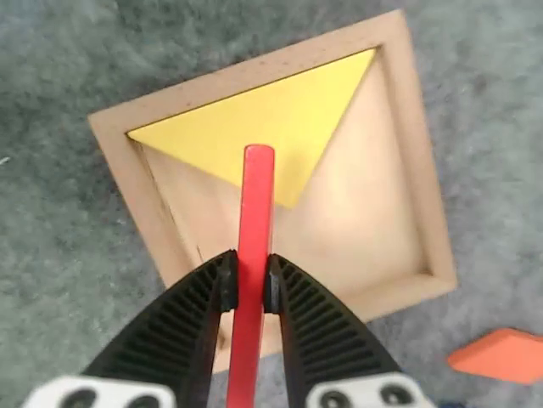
Query: Find the real distance, not the image one, between pixel (121, 189) and the seated yellow triangle near (280, 119).
Result: ~66 mm
Query: Looking at this photo, what's the depth of the seated yellow triangle near (280, 119)?
Result: ~144 mm
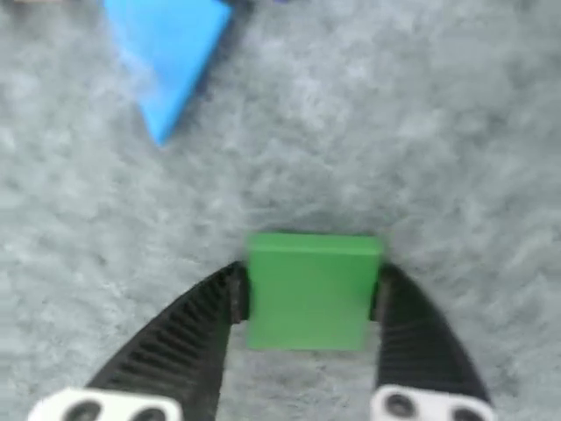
Query: Find the real distance, not the image one, between the blue triangle near (167, 45) and pixel (415, 81).
Result: ~57 mm
Query: Looking at this photo, what's the depth of the blue triangle near (167, 45)?
Result: ~85 mm
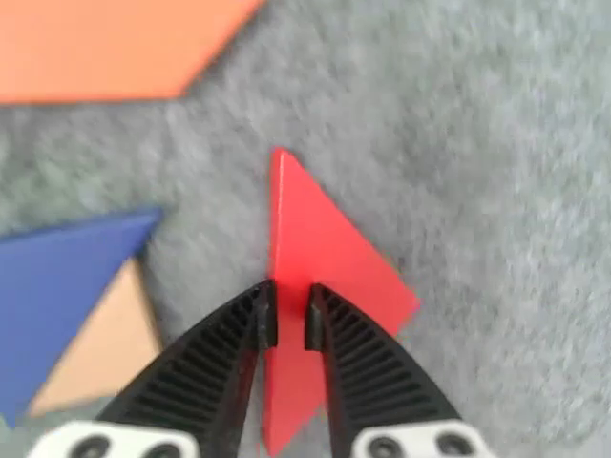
Query: Find the real distance, not the image one, between pixel (193, 424) and the red triangle near (324, 247).
Result: ~56 mm
Query: Looking at this photo, what's the depth of pixel (379, 89)?
Result: ~113 mm
